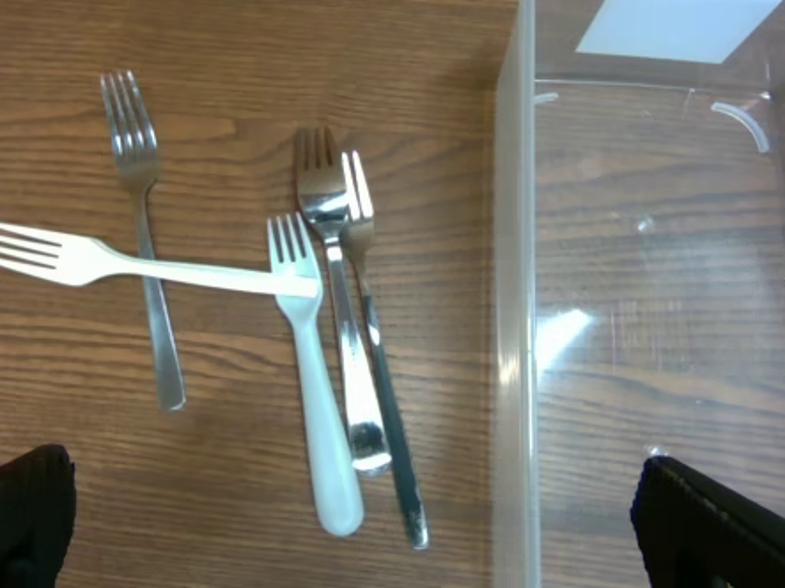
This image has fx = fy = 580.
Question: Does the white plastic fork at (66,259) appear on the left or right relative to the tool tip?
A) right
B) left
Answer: B

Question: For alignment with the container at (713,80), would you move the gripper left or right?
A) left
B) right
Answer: B

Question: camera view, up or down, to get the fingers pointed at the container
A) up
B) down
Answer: A

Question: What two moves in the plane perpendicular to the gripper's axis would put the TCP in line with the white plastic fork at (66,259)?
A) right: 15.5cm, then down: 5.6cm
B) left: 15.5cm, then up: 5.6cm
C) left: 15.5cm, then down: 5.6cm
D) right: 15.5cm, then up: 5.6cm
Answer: C

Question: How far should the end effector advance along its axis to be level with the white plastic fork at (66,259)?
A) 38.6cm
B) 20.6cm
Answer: B

